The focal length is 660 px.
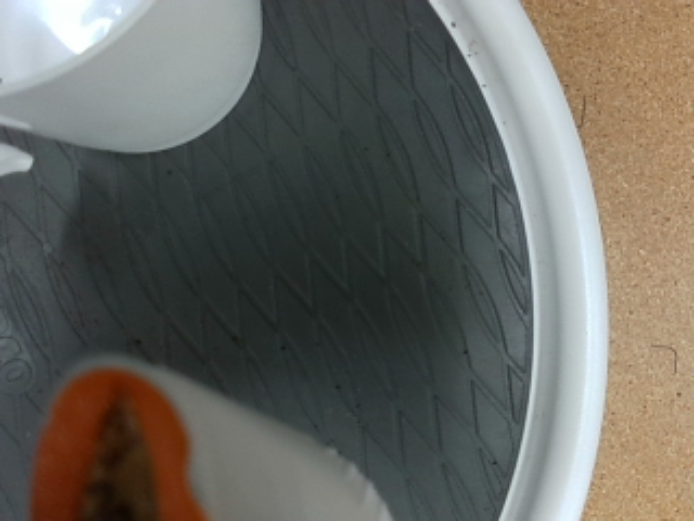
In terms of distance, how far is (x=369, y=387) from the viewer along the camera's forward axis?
168mm

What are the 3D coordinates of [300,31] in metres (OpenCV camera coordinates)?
(-0.014, -0.057, 0.167)

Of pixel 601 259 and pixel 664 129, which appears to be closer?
pixel 601 259

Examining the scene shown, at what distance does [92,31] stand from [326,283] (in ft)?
0.270

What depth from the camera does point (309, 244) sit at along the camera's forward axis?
16.8 centimetres

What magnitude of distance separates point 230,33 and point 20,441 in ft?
0.369

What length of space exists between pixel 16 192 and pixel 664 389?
316 millimetres

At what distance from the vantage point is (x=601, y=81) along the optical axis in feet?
1.137

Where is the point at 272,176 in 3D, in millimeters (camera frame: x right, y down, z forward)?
(-22, -21, 167)

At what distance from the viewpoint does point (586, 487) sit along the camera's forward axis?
160 mm

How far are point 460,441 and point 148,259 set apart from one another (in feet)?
0.299

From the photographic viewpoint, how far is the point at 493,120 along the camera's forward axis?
0.168 metres

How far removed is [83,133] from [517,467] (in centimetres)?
12.7

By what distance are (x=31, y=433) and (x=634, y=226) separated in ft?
0.967

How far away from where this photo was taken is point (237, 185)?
0.549ft

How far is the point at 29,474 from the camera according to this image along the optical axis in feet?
0.543

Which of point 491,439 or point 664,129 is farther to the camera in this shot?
point 664,129

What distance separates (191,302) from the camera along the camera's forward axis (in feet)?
0.549

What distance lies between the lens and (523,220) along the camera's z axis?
0.168 metres

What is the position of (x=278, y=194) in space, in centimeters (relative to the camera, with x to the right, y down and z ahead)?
(-2.0, -1.7, 16.8)
